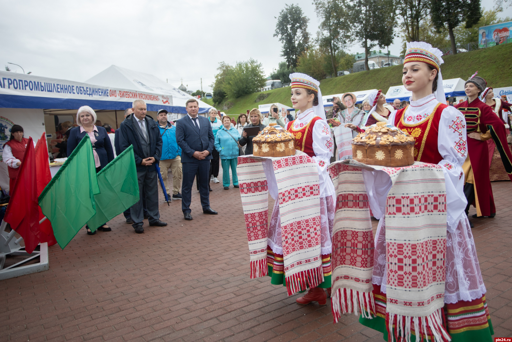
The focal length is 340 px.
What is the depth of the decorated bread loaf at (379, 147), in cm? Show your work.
Endpoints: (351, 142), (415, 142)
Physical size ~ 39.7 cm
Size in pixels = 415 - 351 = 64 px
Distance from the camera = focal length * physical size / size in pixels = 340 * 39.7 / 64 = 210.9 cm
